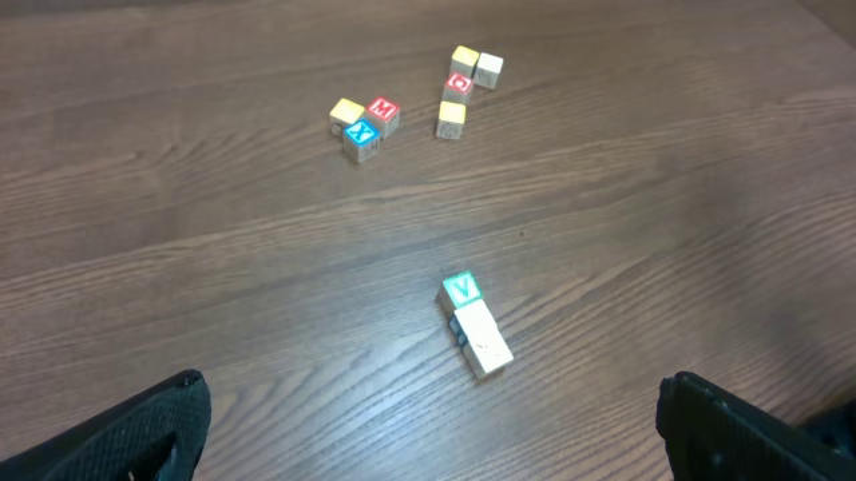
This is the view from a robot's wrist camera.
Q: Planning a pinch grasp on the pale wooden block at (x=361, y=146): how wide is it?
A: Around 4.4 centimetres
